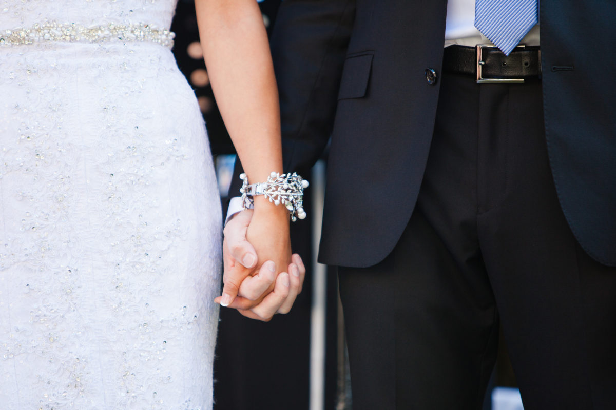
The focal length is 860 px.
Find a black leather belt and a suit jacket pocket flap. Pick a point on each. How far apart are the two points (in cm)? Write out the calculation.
Black leather belt: at (493, 63), depth ≈ 96.3 cm
Suit jacket pocket flap: at (355, 76), depth ≈ 104.7 cm
Gap in the image plane ≈ 15.0 cm
Depth gap = 104.7 − 96.3 = 8.4 cm
Straight-line distance = √(gap in the image plane² + depth gap²) = √(15.0² + 8.4²) = 17.2 cm
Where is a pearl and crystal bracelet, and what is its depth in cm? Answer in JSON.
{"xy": [277, 192], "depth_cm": 103.0}
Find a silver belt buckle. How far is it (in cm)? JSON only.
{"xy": [482, 62], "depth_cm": 96.8}
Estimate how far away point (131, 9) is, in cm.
101.3
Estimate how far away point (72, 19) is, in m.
0.992
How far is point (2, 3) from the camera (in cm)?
98.5
